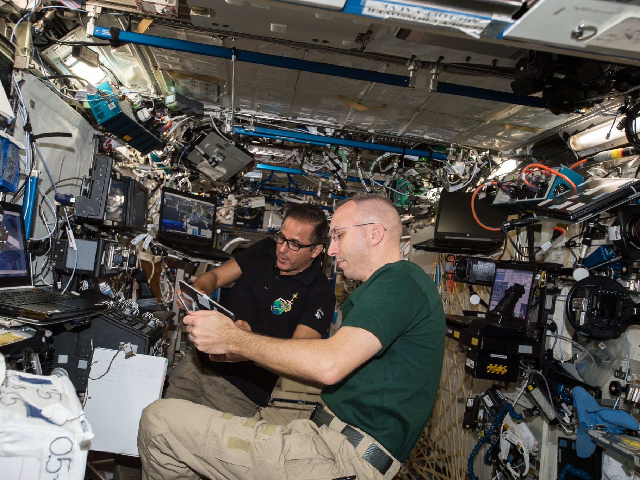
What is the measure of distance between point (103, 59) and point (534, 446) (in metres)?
4.79

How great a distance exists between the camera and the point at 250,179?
18.3 feet

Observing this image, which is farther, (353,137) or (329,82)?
(353,137)

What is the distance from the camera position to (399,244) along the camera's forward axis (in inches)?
80.9

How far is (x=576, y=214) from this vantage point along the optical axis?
2703 millimetres

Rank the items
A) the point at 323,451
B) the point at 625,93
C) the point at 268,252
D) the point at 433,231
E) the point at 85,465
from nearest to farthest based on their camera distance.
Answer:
1. the point at 85,465
2. the point at 323,451
3. the point at 625,93
4. the point at 268,252
5. the point at 433,231

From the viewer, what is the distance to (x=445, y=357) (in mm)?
5420

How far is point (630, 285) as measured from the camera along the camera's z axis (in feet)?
9.56

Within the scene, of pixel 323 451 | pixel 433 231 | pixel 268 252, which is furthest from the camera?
pixel 433 231

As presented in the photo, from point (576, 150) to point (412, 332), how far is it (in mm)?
2741

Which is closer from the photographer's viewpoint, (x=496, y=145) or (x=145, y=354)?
(x=145, y=354)

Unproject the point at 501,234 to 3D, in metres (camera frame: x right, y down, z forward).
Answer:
(1.83, -0.05, 3.92)

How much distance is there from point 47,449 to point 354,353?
97cm

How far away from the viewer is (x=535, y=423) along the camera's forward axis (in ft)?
11.4

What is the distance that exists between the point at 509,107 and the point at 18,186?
3605 millimetres

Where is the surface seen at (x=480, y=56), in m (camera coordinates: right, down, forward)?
(1.02, -1.17, 2.48)

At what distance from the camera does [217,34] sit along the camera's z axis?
98.8 inches

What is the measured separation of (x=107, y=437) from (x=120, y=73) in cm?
279

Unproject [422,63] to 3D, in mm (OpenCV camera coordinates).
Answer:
(692, -1195, 2627)

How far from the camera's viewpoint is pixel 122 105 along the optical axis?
3.21 m

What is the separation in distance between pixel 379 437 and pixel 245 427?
1.84ft

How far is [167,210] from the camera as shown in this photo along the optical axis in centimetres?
392
